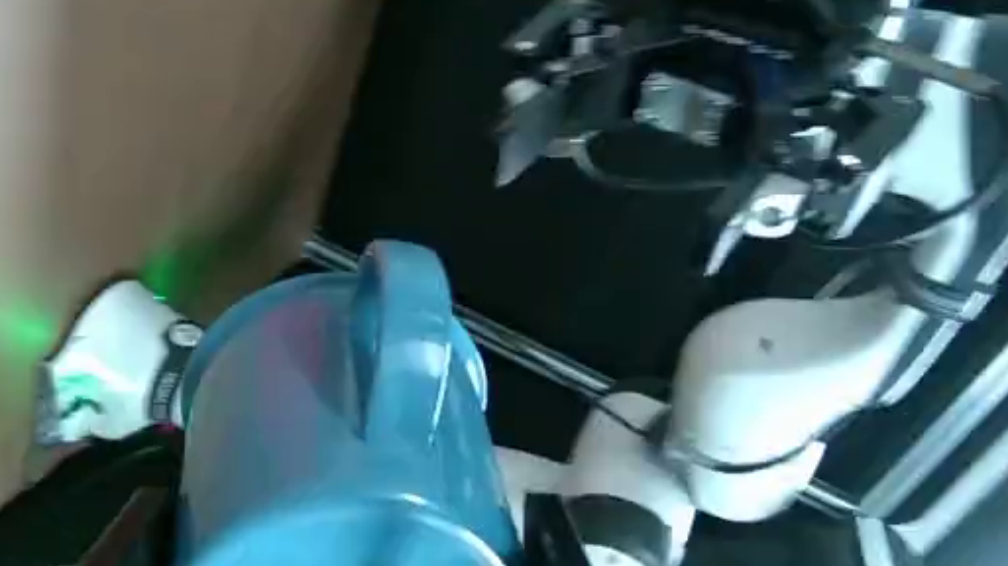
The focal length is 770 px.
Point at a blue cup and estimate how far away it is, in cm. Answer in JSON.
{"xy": [346, 561], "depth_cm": 12.4}
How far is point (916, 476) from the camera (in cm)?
133.1
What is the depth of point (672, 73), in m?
0.35
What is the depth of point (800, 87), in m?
0.33
